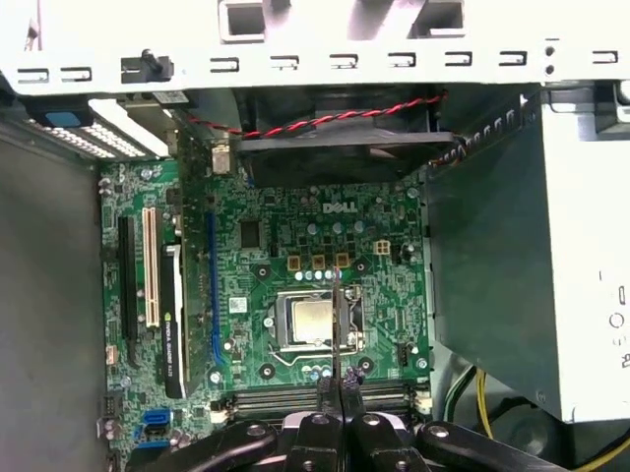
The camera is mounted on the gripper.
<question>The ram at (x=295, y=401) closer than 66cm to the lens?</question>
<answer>yes</answer>
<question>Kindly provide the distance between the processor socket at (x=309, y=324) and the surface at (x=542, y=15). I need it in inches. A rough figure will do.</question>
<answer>13in</answer>
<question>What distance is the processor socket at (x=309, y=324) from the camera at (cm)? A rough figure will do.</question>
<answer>29cm</answer>
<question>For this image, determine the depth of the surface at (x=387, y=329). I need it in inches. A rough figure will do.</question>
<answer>12in</answer>
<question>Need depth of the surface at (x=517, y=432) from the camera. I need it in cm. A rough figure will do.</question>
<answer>31cm</answer>
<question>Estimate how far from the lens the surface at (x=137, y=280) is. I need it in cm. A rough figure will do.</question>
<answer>29cm</answer>
